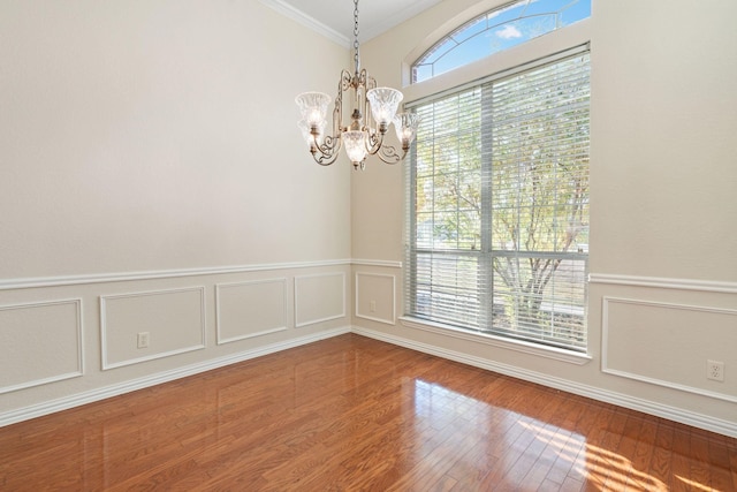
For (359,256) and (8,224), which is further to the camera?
(359,256)

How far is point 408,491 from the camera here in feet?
5.60

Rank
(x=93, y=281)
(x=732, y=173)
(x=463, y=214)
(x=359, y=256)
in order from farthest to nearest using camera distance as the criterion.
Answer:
(x=359, y=256) > (x=463, y=214) > (x=93, y=281) > (x=732, y=173)

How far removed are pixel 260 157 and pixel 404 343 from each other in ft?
8.16

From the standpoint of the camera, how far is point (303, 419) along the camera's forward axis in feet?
7.82

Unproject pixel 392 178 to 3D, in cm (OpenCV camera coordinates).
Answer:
(26, -76, 396)

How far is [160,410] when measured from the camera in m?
2.51

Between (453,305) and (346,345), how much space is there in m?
1.27

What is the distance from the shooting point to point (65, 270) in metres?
2.51

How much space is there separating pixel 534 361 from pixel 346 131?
2.39 m

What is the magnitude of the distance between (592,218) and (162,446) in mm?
3232

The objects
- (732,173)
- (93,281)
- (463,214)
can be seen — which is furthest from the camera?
(463,214)

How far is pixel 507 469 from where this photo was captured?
188 centimetres

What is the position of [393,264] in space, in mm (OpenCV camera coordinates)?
(279, 207, 3992)

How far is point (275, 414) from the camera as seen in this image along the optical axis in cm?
246

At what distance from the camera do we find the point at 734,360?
7.00 ft

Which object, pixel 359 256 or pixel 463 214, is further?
pixel 359 256

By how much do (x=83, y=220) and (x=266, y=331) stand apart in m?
1.83

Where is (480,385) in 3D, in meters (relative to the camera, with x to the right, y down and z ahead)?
(0.92, 1.15, 2.92)

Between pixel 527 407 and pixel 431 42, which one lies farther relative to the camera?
pixel 431 42

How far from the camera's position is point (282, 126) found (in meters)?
3.71

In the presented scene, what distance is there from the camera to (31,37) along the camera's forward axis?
2.35 meters

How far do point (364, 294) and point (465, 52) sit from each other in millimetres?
2812
